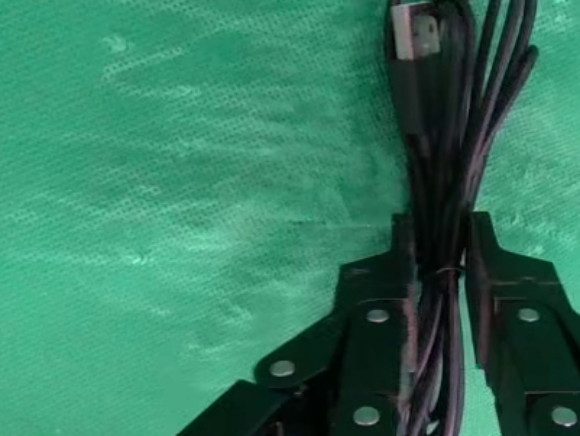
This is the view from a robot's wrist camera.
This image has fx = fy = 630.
the depth at the USB plug seen at <414, 35>?
(A) 9 centimetres (B) 15 centimetres (C) 5 centimetres
-> (B) 15 centimetres
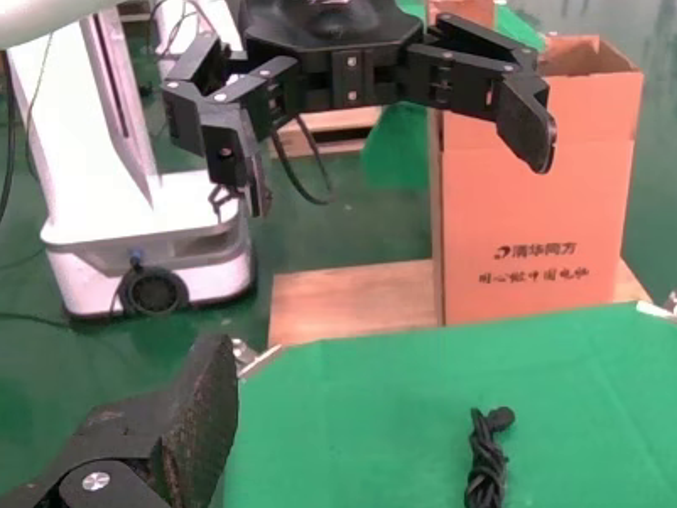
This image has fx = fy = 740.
the depth at the spot at pixel <584, 95>?
(A) 230 centimetres (B) 377 centimetres (C) 140 centimetres
-> (C) 140 centimetres
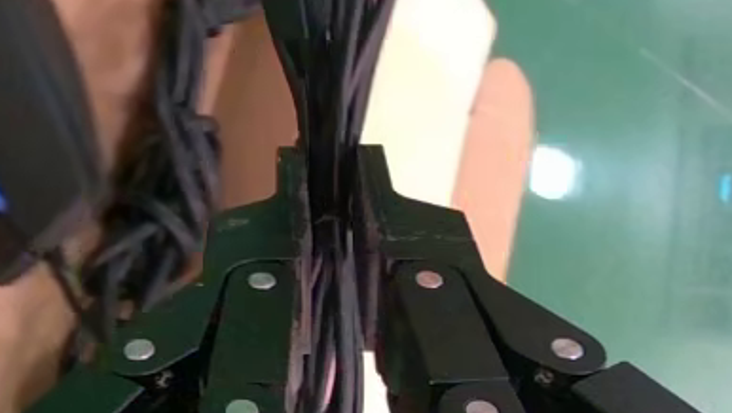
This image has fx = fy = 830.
the depth at the spot at pixel <664, 336>?
(A) 743 centimetres (B) 219 centimetres (C) 1368 centimetres (D) 403 centimetres
-> (B) 219 centimetres
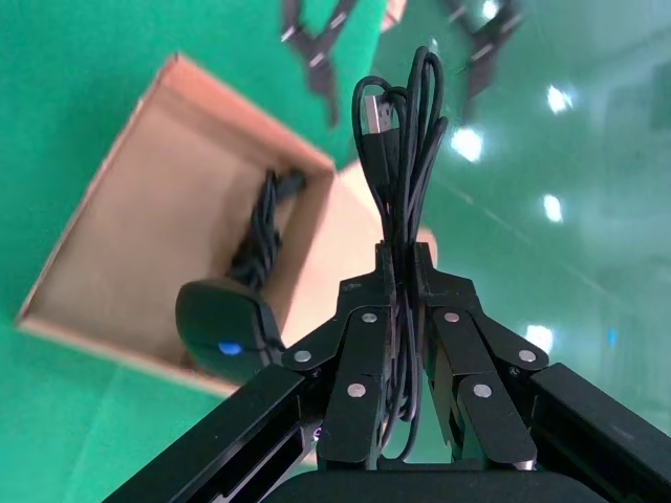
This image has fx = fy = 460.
the depth at the spot at pixel <493, 231>?
(A) 113 centimetres (B) 48 centimetres (C) 172 centimetres (D) 74 centimetres
-> (C) 172 centimetres
